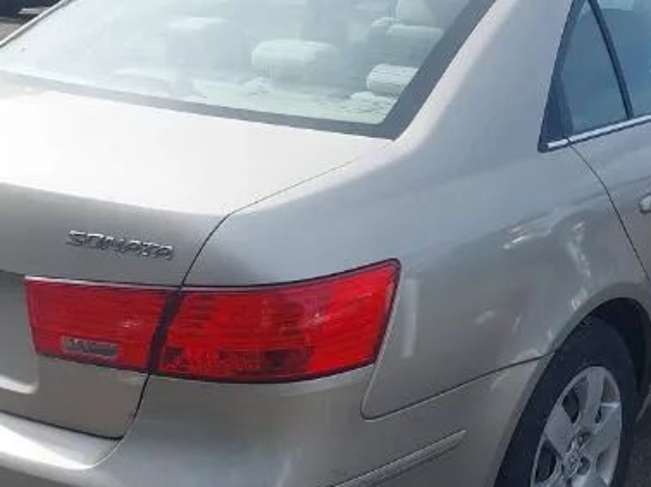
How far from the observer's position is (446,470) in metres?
2.65

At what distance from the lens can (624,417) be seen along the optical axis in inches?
133

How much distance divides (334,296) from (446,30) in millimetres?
985

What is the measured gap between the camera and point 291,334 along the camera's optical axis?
2.31 metres

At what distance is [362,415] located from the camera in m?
2.42

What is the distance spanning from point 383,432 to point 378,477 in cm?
9

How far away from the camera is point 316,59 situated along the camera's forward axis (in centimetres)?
314

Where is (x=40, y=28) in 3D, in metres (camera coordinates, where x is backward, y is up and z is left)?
(-3.74, 0.64, 0.84)

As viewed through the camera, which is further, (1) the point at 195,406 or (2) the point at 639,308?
(2) the point at 639,308

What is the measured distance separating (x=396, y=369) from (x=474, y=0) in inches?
44.7

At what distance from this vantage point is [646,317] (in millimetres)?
3372

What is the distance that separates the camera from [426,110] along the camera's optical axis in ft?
9.20

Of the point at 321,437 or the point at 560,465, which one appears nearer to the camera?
the point at 321,437

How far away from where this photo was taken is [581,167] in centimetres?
306

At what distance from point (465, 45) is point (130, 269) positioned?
109 cm

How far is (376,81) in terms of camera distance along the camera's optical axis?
118 inches

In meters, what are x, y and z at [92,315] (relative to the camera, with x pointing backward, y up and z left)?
(-2.38, -0.14, 0.44)

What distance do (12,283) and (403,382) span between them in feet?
2.63

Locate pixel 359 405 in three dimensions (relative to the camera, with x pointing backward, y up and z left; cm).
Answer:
(-241, -31, -7)

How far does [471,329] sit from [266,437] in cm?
55
